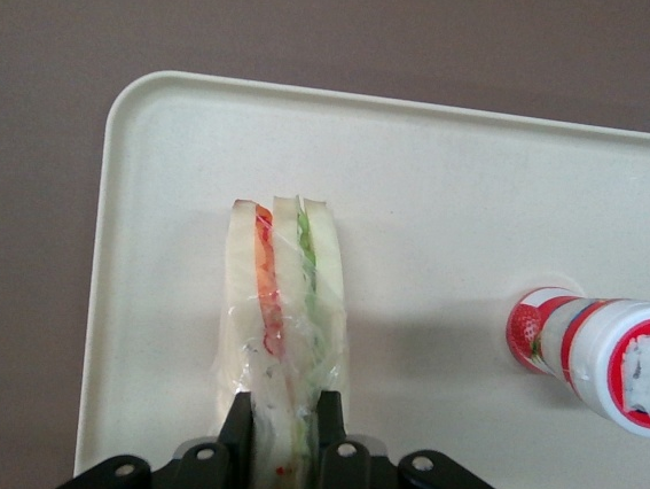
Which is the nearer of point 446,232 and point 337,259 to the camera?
point 337,259

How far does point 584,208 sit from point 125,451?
0.29m

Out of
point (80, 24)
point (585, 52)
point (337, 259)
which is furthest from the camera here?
point (585, 52)

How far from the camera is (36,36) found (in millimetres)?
238

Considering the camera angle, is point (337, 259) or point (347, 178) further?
point (347, 178)

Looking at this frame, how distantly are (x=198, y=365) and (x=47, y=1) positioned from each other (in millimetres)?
213

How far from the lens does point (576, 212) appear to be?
260mm

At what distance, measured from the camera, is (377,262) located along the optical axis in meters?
0.25

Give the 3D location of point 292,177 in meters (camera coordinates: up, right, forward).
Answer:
(0.037, -0.018, 0.246)

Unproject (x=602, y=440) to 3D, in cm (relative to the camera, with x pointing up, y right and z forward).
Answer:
(-11.6, 16.4, 26.3)

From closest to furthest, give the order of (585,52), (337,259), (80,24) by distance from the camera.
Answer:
1. (337,259)
2. (80,24)
3. (585,52)

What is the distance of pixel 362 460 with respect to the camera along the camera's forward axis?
0.359ft

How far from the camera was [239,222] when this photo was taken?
17.6 cm

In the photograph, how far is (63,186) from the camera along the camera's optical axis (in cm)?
24.0

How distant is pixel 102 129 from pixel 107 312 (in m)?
0.10

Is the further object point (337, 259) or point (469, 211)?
point (469, 211)

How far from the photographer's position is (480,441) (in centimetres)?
25.6

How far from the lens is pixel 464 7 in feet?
0.84

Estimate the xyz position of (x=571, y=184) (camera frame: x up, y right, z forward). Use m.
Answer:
(0.035, 0.142, 0.259)

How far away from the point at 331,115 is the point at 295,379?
157 mm

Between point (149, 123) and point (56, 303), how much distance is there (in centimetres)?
11.1

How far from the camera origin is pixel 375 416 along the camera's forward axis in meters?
0.25

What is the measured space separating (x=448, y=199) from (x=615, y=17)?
144 mm
